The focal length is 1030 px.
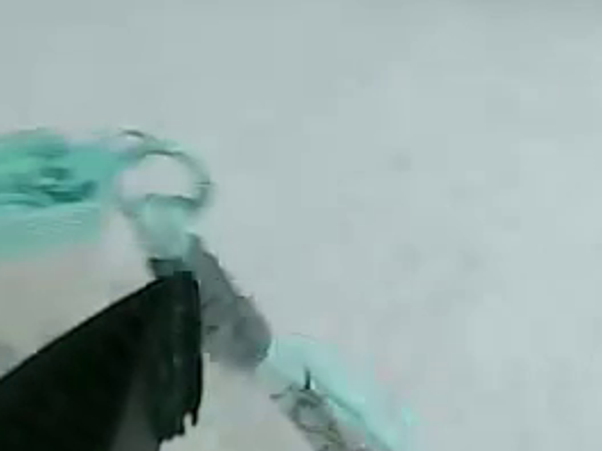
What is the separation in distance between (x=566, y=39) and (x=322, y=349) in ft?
0.674

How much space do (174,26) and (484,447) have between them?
0.807ft

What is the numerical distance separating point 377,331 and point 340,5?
0.585ft

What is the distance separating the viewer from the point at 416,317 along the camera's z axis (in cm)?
42.1

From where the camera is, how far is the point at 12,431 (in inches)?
4.03

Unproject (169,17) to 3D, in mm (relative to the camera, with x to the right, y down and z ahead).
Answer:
(-65, -104, 503)

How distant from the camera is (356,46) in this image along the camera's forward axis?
0.496 metres

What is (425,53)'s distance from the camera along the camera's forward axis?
494 mm

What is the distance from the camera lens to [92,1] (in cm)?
50.6

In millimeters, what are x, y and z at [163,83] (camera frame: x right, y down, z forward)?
(-65, -67, 481)

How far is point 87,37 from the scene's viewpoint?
494mm

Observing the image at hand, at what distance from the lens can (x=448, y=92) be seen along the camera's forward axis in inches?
19.00

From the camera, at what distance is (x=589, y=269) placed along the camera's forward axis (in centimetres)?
43.5

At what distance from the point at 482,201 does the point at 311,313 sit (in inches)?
3.67

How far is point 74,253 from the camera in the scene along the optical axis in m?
0.432

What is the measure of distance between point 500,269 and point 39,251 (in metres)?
0.193

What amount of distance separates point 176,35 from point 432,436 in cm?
22.7

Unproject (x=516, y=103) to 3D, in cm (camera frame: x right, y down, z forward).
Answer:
(10.1, -5.7, 48.0)
